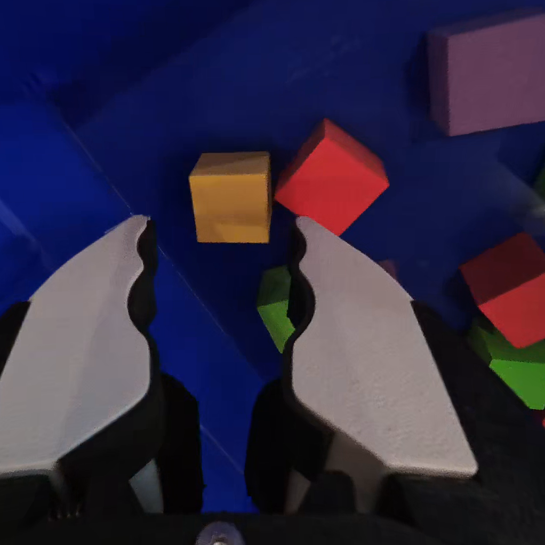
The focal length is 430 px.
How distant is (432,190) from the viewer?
0.16 m

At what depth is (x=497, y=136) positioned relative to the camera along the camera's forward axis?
0.487 feet

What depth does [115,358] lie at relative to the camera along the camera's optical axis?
0.08m

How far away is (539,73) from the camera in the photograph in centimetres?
11.4

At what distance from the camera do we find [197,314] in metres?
0.19

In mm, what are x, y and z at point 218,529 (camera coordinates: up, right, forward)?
(-31, -7, 52)

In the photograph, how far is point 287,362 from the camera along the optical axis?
0.08 m

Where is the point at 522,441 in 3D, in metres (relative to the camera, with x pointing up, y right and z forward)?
(-0.025, 0.037, 0.071)

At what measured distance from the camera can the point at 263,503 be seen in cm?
14.1

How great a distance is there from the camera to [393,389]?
77 mm

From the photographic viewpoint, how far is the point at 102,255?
10.2 cm

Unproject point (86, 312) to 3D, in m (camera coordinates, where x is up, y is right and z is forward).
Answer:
(-0.008, -0.040, 0.086)
